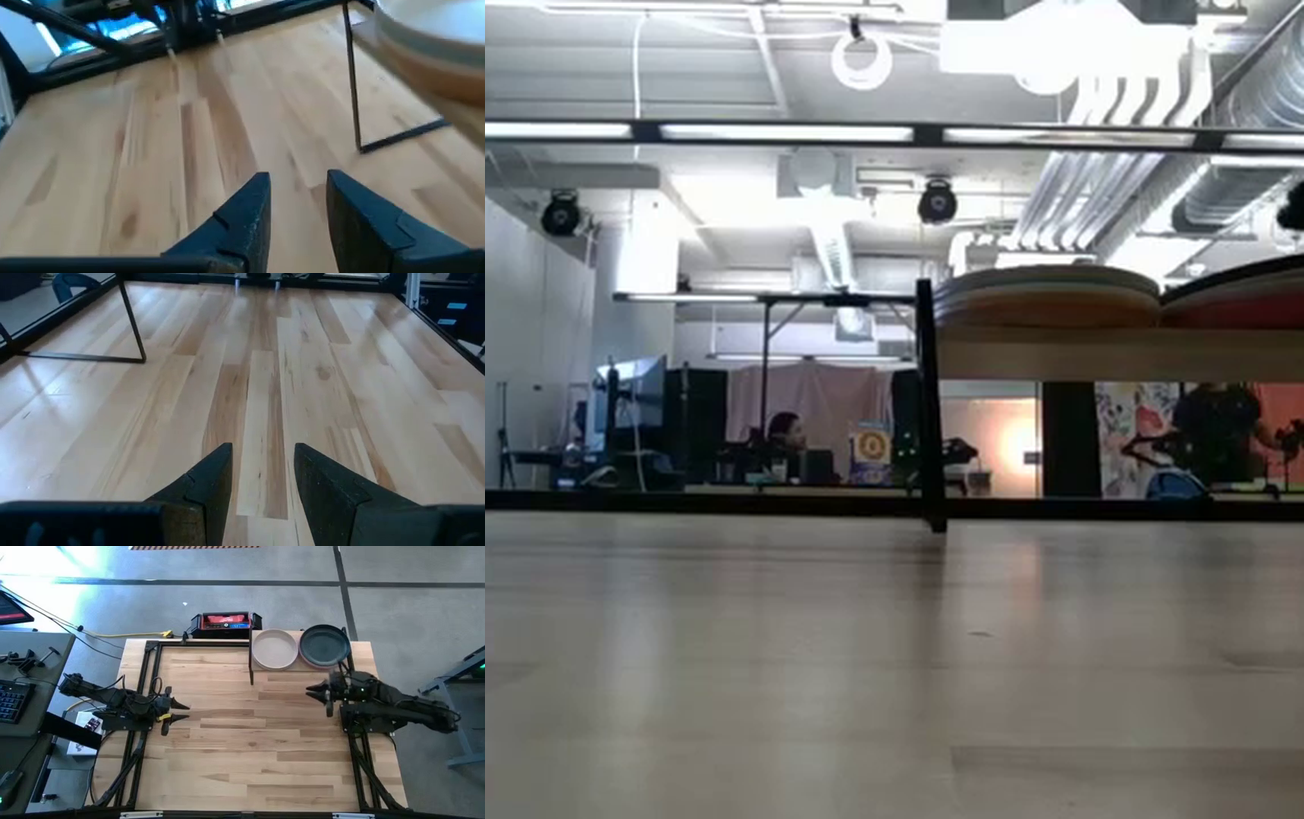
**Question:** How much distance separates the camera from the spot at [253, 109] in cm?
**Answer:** 49.8 cm

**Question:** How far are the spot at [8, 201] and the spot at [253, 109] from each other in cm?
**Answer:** 35.3 cm

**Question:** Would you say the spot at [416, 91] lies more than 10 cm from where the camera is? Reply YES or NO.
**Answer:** YES

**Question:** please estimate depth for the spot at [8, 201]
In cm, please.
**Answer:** 47.5 cm

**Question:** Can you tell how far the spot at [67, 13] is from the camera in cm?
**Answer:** 99.7 cm

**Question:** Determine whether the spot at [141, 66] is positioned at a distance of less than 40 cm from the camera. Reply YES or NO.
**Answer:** NO

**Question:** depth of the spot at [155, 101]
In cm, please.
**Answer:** 59.3 cm

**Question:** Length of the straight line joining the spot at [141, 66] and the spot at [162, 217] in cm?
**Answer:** 43.1 cm

